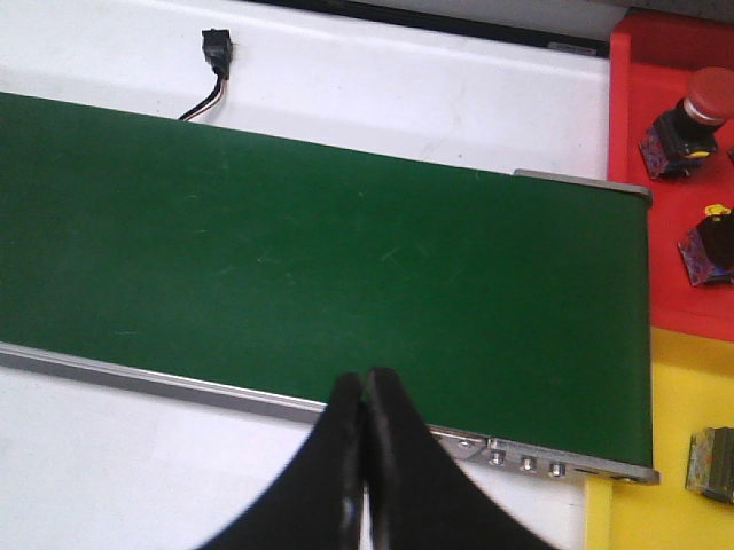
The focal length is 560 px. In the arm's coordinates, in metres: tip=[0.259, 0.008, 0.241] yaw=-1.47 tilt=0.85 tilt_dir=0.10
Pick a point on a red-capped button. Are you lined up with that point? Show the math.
Red-capped button: at (712, 83)
Spot straight below the gripper: (379, 499)
Error right in the image ≈ 0.206 m
Error up in the image ≈ 0.227 m
Image right, in the arm's axes = (cos(yaw), sin(yaw)) = (cos(-1.47), sin(-1.47)) = (0.101, -0.995)
Image up, in the arm's axes = (-sin(yaw), cos(yaw)) = (0.995, 0.101)
Move = error right * image right + error up * image up = 0.206 * (0.101, -0.995) + 0.227 * (0.995, 0.101) = (0.247, -0.182) m
Target = tip + move = (0.259, 0.008) + (0.247, -0.182) = (0.506, -0.174) m
Length of the move = sqrt(0.247^2 + (-0.182)^2) = 0.307 m
Lined up (within 0.02 m)? 0.307 >= 0.02, so no
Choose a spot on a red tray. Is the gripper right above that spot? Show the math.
Red tray: at (658, 48)
Spot straight below the gripper: (379, 499)
Error right in the image ≈ 0.221 m
Error up in the image ≈ 0.319 m
Image right, in the arm's axes = (cos(yaw), sin(yaw)) = (cos(-1.47), sin(-1.47)) = (0.101, -0.995)
Image up, in the arm's axes = (-sin(yaw), cos(yaw)) = (0.995, 0.101)
Move = error right * image right + error up * image up = 0.221 * (0.101, -0.995) + 0.319 * (0.995, 0.101) = (0.340, -0.188) m
Target = tip + move = (0.259, 0.008) + (0.340, -0.188) = (0.599, -0.180) m
Length of the move = sqrt(0.340^2 + (-0.188)^2) = 0.389 m
Lined up (within 0.02 m)? 0.389 >= 0.02, so no
